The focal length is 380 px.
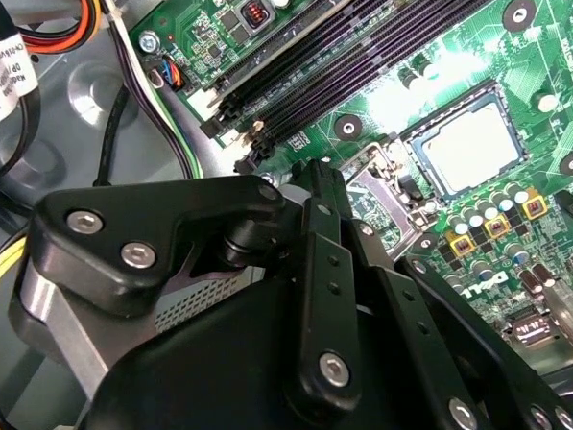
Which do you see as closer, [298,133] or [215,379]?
[215,379]

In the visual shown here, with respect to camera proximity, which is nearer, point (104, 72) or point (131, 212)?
point (131, 212)

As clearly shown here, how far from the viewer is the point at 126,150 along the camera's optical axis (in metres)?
0.178

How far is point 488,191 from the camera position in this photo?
0.178 m

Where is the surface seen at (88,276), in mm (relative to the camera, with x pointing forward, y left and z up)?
(68, 35, -11)

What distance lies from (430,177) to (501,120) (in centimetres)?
3.7

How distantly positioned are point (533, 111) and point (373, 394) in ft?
0.480

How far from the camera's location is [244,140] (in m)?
0.150

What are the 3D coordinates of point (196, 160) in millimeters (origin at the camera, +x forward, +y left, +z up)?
(167, 39, 24)

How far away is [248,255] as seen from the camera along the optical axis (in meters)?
0.112

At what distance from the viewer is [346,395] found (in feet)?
0.198

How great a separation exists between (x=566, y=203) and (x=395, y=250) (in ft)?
0.266

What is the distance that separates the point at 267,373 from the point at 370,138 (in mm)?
123

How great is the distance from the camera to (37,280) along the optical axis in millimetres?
72

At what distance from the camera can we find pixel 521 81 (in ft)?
0.497

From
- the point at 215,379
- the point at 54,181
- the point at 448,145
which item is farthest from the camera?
the point at 54,181

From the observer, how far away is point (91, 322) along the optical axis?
69 mm

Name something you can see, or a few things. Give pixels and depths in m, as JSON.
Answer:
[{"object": "cpu", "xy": [468, 153], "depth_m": 0.162}]
